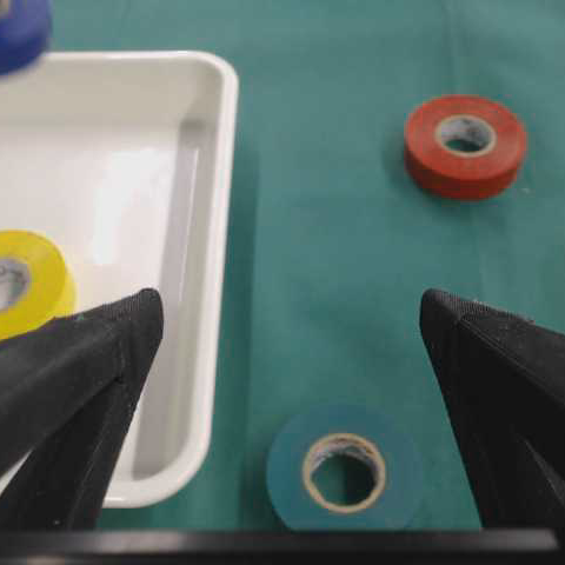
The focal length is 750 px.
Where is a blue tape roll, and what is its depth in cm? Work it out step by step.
Pixel: (333, 430)
Endpoints: (267, 467), (420, 467)
Span in the image = 420 - 267 = 153 px
Actual span ≈ 7.0 cm
Distance from the camera = focal length * actual span / span in the image = 750 * 7.0 / 153 = 34.3 cm
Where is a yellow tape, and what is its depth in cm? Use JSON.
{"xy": [4, 283], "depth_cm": 42.1}
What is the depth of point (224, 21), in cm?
57.2
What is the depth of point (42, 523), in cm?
12.4
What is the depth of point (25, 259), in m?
0.412
